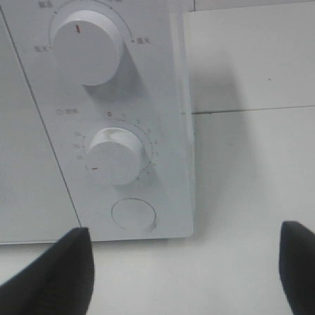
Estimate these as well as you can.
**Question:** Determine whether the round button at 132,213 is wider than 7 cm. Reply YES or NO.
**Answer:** NO.

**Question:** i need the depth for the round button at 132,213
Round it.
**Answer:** I'd estimate 11 in.

